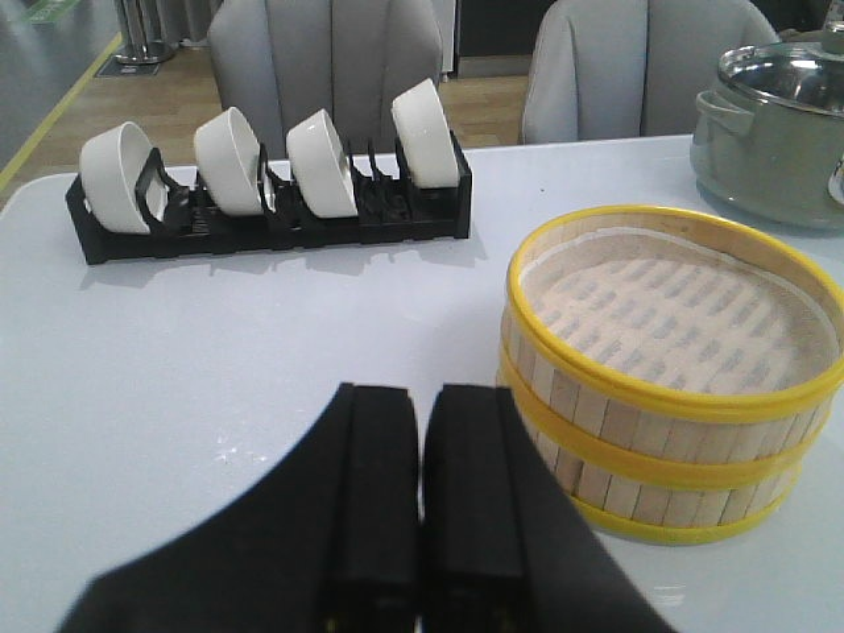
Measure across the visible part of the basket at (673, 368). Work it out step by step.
Physical span: about 24.6 cm
Edges: (648, 540), (690, 212)
Apparent span = sqrt((690 - 648)^2 + (540 - 212)^2) = 331 px
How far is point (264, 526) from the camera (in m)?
0.074
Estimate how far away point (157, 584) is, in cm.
6.3
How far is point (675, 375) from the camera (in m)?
0.410
